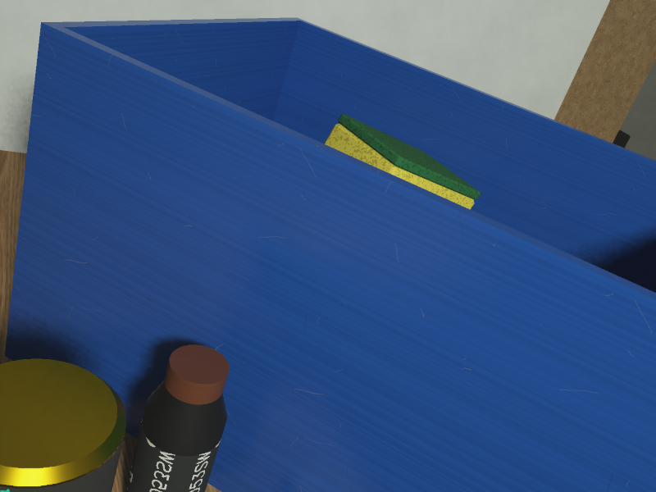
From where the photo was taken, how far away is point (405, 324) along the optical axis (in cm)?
31.5

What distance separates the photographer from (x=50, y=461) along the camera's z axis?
0.234m

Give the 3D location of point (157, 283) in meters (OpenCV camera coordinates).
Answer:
(-0.093, 0.020, 0.370)

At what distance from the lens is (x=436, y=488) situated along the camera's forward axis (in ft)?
1.103

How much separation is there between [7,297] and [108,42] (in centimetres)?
21.8

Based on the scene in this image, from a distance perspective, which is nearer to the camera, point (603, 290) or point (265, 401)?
point (603, 290)

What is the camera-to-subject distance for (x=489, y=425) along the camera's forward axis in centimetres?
31.4

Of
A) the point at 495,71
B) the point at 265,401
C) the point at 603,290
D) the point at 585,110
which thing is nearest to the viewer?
the point at 603,290

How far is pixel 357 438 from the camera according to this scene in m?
0.347

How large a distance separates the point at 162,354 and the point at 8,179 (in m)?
0.359

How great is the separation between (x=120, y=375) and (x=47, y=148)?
0.139 m

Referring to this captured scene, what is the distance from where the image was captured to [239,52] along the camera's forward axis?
0.526 meters

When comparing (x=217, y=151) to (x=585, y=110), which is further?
(x=585, y=110)

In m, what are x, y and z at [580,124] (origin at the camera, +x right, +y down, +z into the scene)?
(0.574, -0.277, 1.529)

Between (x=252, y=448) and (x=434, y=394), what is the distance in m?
0.118

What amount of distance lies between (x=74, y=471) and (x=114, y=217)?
164 mm

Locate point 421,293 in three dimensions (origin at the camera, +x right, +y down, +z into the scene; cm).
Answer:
(4.3, 2.1, 30.7)

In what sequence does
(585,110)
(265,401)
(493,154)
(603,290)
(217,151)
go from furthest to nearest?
1. (585,110)
2. (493,154)
3. (265,401)
4. (217,151)
5. (603,290)

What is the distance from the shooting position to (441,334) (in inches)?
12.17

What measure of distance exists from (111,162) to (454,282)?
191 millimetres

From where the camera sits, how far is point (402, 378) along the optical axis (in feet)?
1.066

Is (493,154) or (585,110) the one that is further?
(585,110)

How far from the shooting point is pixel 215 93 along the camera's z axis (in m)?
0.521
